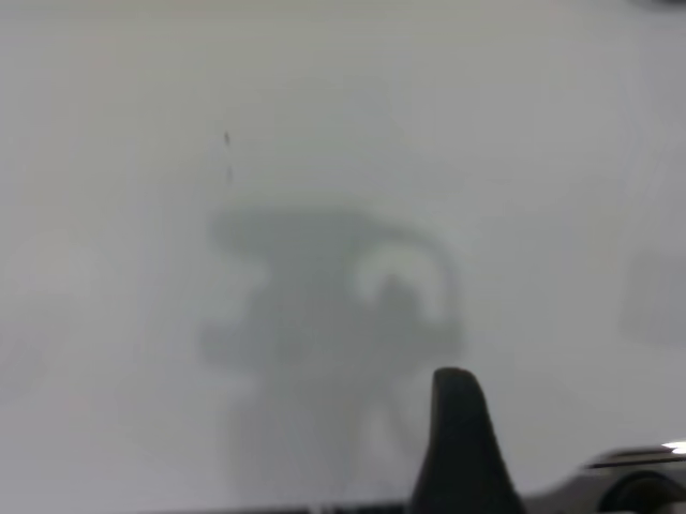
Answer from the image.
At what distance from the camera does the point at [362, 73] appear?

41.0 cm.

Estimate how far the point at [516, 40] lies from the point at [510, 447] in the physical scene.

25.1 cm.

How far does the camera sit from the point at [510, 447]?

40.8 cm.

Is the point at [289, 55] less than 91 cm from the camera? Write 1 for yes and 0 for no.

1

What depth does the camera see the point at [563, 239] at?

40.6 cm.

I want to know how far the point at [139, 259] is from the camera.

41.4 cm.

Is the point at [58, 477] less than 70 cm out from the lens? Write 1 for yes and 0 for no.

1

Work out how far the point at [516, 40] is from the camera's viewpoint.

40.7 cm.

